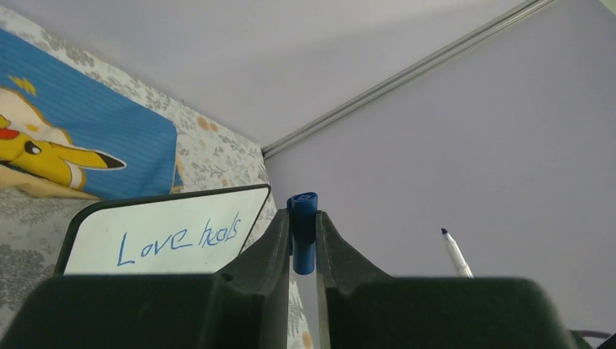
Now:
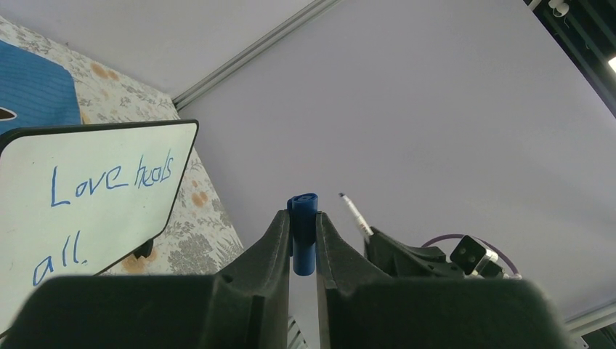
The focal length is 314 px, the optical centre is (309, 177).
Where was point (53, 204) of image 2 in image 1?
[119, 264]
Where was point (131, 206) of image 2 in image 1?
[193, 263]
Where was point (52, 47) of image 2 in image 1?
[170, 104]
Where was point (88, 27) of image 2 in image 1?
[201, 88]
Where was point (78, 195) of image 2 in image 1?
[143, 255]
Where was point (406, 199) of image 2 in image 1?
hidden
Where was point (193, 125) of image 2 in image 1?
[265, 189]
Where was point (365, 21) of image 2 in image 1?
[462, 88]
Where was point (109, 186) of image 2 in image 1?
[173, 247]
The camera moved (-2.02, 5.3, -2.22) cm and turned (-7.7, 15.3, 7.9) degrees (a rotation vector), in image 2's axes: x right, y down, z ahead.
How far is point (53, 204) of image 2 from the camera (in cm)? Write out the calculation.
Same point in image 1: (119, 264)
Lens distortion: small
Corrected for the turn = (119, 264) rotated by (7.7, -15.3, -7.9) degrees = (5, 270)
Shift in y = 270 - 204 = 66 px
Pixels from centre = 270 - 177 = 93 px
Depth = (focal length * move down - pixels from centre * move ahead) / shift = (314 * 5.3 - 93 * (-2.22)) / 66 = (1664.2 - (-206.46)) / 66 = 1870.66 / 66 = 28.3 cm
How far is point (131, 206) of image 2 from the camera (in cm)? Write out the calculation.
Same point in image 1: (193, 263)
Lens distortion: small
Corrected for the turn = (193, 263) rotated by (7.7, -15.3, -7.9) degrees = (103, 251)
Shift in y = 251 - 206 = 45 px
Pixels from centre = 251 - 177 = 74 px
Depth = (focal length * move down - pixels from centre * move ahead) / shift = (314 * 5.3 - 74 * (-2.22)) / 45 = (1664.2 - (-164.28)) / 45 = 1828.48 / 45 = 40.6 cm
